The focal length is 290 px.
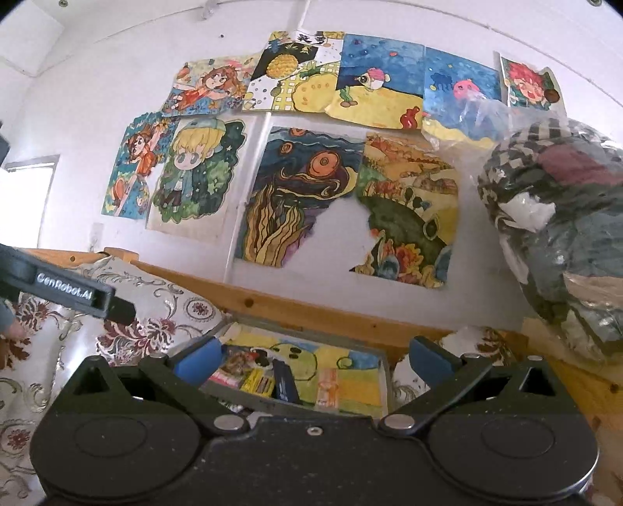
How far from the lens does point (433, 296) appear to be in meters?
0.664

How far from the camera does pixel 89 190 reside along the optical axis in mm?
810

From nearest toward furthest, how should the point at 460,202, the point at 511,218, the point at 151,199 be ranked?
the point at 511,218 → the point at 460,202 → the point at 151,199

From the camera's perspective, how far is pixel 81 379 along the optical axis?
60 mm

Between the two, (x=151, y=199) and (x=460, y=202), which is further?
(x=151, y=199)

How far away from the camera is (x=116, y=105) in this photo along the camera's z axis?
0.814 m

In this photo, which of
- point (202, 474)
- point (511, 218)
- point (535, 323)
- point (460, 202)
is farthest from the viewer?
point (460, 202)

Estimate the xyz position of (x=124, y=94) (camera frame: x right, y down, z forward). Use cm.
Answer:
(-75.8, -68.8, 81.2)

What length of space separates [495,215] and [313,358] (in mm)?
474

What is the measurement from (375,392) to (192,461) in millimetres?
505

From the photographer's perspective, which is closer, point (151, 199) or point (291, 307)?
point (291, 307)

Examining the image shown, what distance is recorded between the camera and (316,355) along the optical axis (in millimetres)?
599

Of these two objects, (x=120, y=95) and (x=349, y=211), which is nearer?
(x=349, y=211)

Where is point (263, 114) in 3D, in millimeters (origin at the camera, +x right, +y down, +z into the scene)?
(-146, -430, 726)

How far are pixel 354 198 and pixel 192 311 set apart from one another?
1.485 ft

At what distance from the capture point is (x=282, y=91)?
708mm

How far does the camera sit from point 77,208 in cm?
81.7

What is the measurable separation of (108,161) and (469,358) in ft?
3.773

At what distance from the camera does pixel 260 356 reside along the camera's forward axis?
1.832 feet

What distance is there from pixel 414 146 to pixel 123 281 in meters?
0.757

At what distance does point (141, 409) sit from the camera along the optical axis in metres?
0.054

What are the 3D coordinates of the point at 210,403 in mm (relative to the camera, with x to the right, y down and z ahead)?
(-26, 33, 62)

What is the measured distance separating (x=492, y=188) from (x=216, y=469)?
1.857 feet
